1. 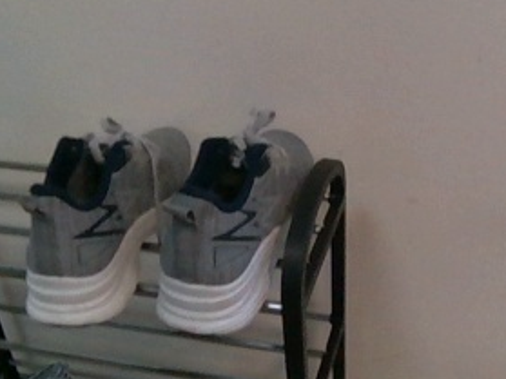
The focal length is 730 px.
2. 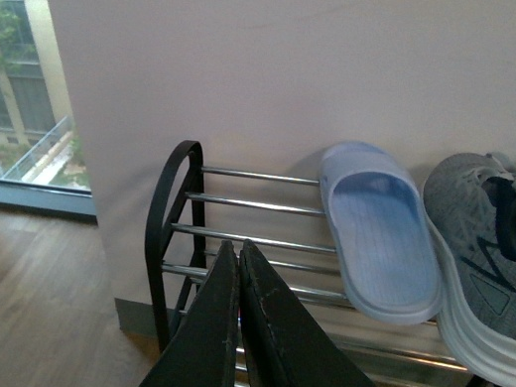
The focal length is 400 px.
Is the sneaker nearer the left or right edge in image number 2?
right
